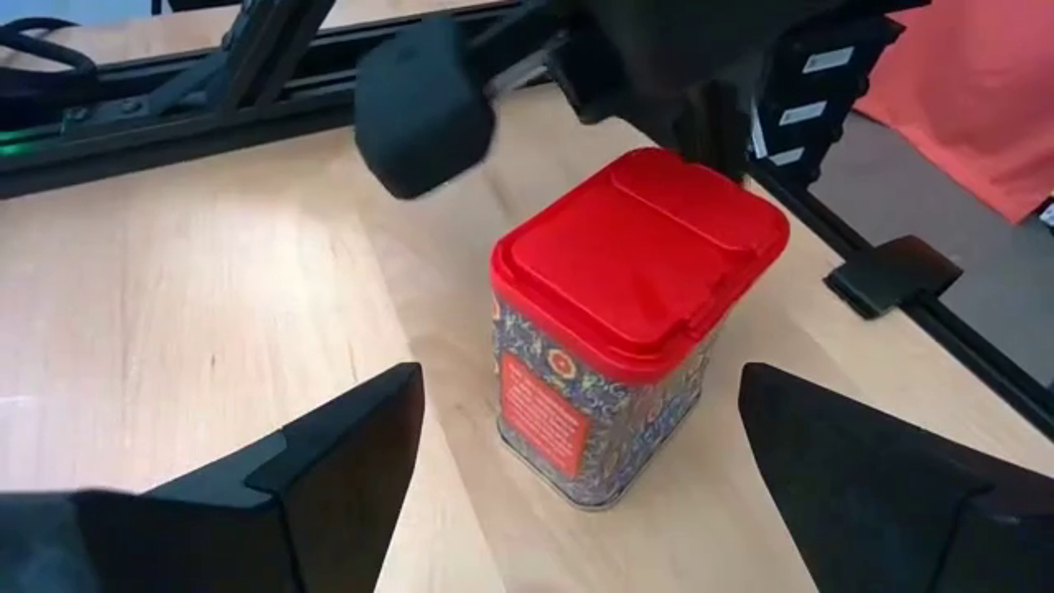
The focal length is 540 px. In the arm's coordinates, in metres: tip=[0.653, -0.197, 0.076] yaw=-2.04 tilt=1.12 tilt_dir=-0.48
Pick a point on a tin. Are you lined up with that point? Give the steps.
Tin: at (580, 392)
Spot straight below the gripper: (580, 395)
Gap right in the image ~ 0.000 m
Gap up in the image ~ 0.004 m
Image right, in the arm's axes = (cos(yaw), sin(yaw)) = (cos(-2.04), sin(-2.04)) = (-0.452, -0.892)
Image up, in the arm's axes = (-sin(yaw), cos(yaw)) = (0.892, -0.452)
Move = gap right * image right + gap up * image up = 0.000 * (-0.452, -0.892) + 0.004 * (0.892, -0.452) = (0.004, -0.002) m
Target = tip + move = (0.653, -0.197) + (0.004, -0.002) = (0.657, -0.199) m
Distance to move = sqrt(0.004**2 + (-0.002)**2) = 0.004 m
Lined up (within 0.02 m)? 0.004 < 0.02, so yes
